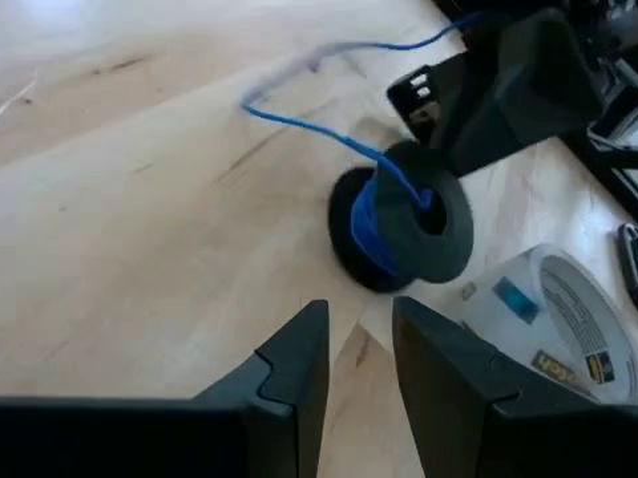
Q1. How far does the camera sit from the spool located at [400, 227]? (Unit: inches)
A1. 7.6

Q2. How much do the fingers need to go left or right to get in line with the spool located at [400, 227]? (Unit: inches)
A2. 1.1 to the right

